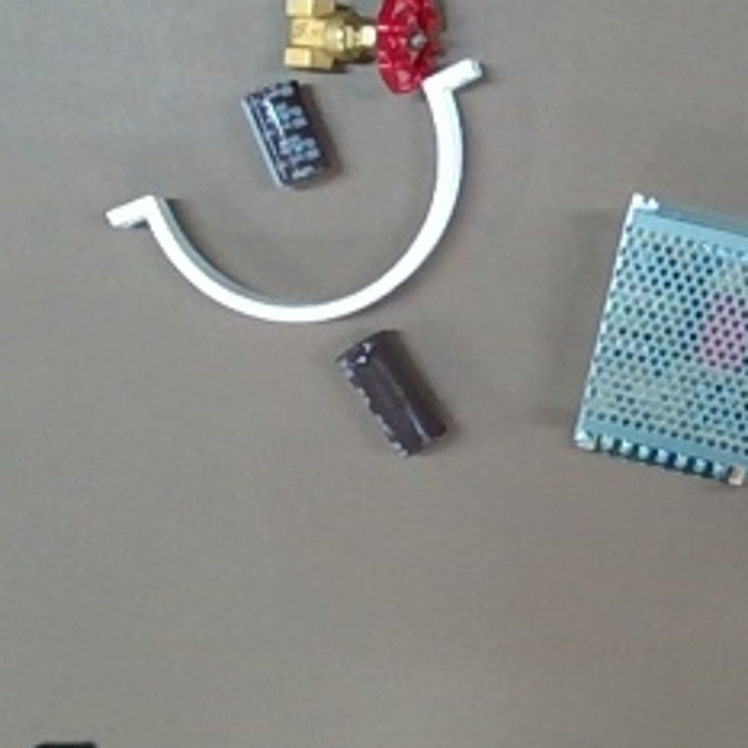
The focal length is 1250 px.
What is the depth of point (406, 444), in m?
0.628
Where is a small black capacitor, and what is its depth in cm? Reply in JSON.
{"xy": [287, 133], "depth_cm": 60.1}
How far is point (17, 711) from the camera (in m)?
0.688
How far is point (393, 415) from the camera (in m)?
0.625
